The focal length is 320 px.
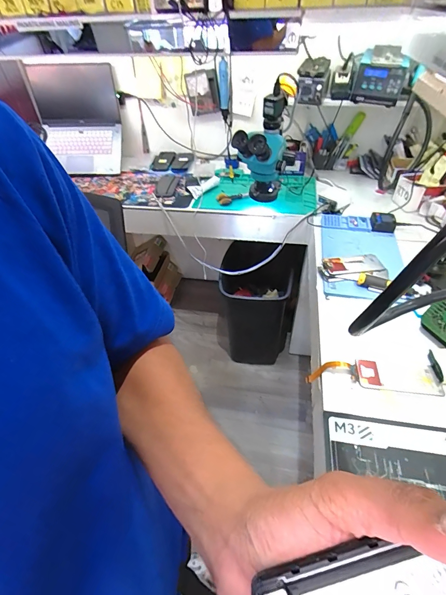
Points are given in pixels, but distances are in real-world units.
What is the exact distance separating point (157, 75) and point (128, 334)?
3.915 feet

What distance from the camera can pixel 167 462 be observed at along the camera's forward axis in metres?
0.235

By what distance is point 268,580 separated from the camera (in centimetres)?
14.9

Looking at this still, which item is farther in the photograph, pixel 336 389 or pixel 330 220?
pixel 330 220

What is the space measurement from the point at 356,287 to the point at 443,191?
495 millimetres

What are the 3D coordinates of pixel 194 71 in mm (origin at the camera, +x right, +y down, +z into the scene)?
(-100, -800, 1128)

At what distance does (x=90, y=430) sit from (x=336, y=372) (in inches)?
21.86

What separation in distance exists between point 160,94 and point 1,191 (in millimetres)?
1244

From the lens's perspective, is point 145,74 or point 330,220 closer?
point 330,220

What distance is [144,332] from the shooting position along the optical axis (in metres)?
0.303

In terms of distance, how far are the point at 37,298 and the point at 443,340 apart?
2.486 ft

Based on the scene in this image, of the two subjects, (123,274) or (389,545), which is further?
(123,274)

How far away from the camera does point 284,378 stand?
152.1 centimetres

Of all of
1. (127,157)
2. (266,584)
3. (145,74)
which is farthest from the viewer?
(127,157)

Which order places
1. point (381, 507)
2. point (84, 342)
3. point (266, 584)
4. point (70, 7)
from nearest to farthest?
point (381, 507) < point (266, 584) < point (84, 342) < point (70, 7)

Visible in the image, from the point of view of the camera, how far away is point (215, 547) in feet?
0.588

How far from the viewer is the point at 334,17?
30.64 inches

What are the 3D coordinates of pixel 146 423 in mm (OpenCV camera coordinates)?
(-65, 107, 270)

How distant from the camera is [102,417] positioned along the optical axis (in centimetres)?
21.0

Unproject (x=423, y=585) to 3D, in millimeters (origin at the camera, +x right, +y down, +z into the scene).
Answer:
(81, 116, 128)

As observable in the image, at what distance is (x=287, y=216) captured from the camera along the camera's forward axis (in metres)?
1.079

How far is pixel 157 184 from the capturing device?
1269mm

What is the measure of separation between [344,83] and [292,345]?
1.080 meters
